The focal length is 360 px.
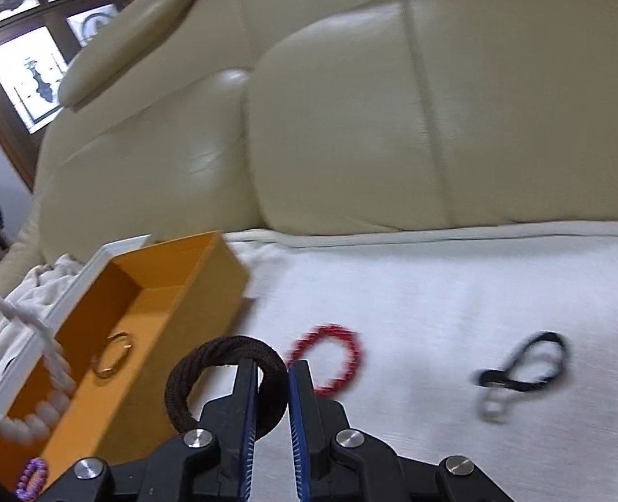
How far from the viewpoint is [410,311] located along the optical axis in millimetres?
256

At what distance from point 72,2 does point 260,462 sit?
4.114m

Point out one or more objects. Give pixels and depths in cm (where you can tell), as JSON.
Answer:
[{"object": "orange box", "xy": [158, 309]}, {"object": "white fluffy blanket", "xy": [466, 419], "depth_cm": 17.2}, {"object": "dark wood-framed window", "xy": [31, 42]}, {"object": "brown hair tie", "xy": [228, 378]}, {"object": "cream leather sofa", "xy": [466, 100], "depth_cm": 27.0}, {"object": "white towel", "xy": [466, 332], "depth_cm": 22.0}]

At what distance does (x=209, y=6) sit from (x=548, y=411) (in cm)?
69.8

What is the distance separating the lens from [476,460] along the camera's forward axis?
15.0 cm

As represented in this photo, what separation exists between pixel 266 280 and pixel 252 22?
0.420 meters

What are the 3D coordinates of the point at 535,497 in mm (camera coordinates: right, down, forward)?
(120, 118, 120)

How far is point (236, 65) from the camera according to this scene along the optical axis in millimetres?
515

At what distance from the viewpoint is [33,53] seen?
6.890ft

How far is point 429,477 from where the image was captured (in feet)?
0.221

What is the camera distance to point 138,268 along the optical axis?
39.8cm

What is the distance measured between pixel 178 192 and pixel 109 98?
408 mm

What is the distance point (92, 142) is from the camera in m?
0.665

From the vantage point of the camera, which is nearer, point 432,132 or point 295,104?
point 432,132

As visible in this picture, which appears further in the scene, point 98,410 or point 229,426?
point 98,410

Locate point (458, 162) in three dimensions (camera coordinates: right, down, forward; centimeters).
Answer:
(13.0, -7.7, 28.4)

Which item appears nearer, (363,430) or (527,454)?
(527,454)

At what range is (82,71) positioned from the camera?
0.632 metres
